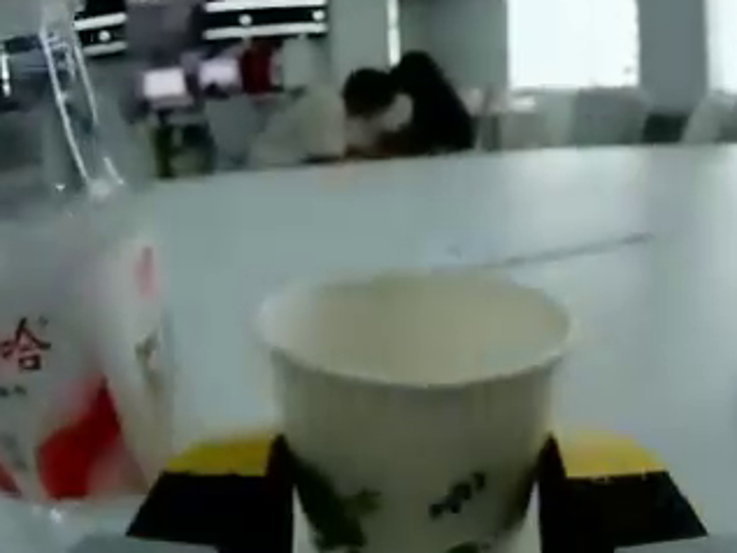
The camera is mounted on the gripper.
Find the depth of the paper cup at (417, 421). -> 79 mm, roughly.
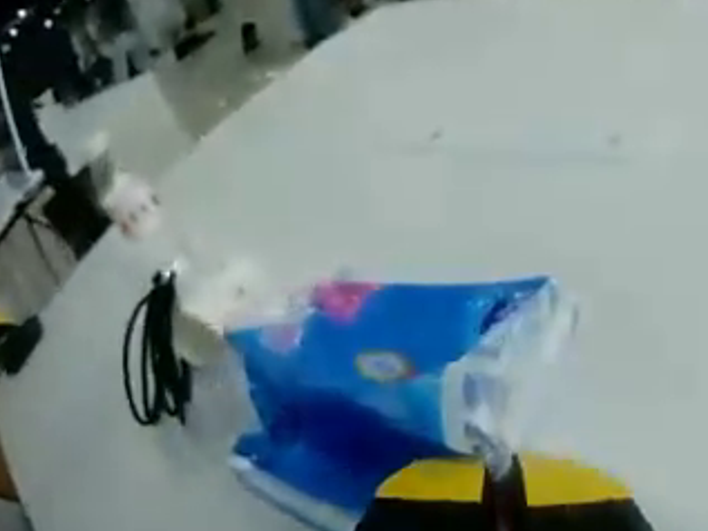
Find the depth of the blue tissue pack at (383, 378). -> 119 mm, roughly.
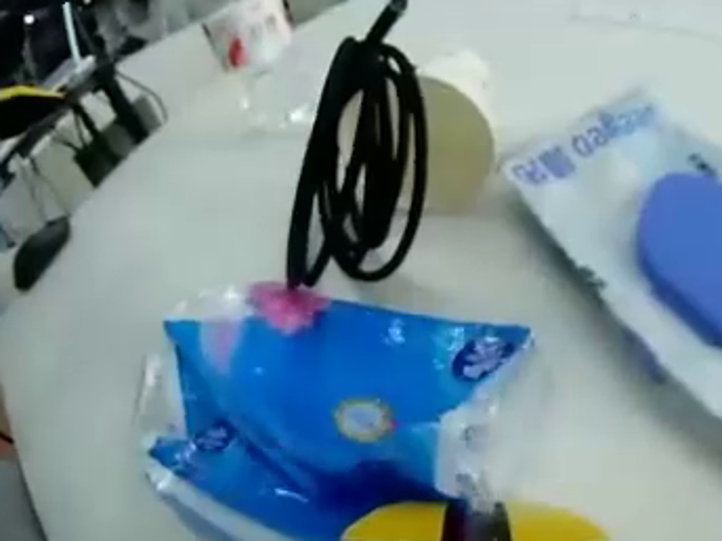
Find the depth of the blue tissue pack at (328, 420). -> 126 mm, roughly.
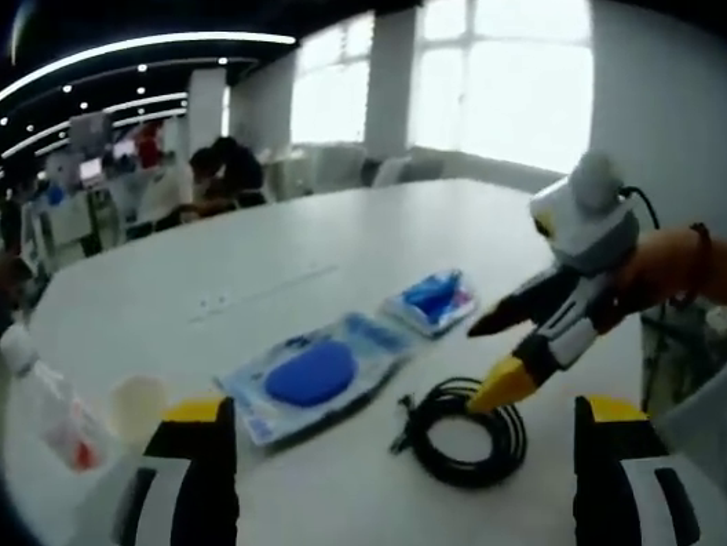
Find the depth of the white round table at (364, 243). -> 690 mm, roughly.
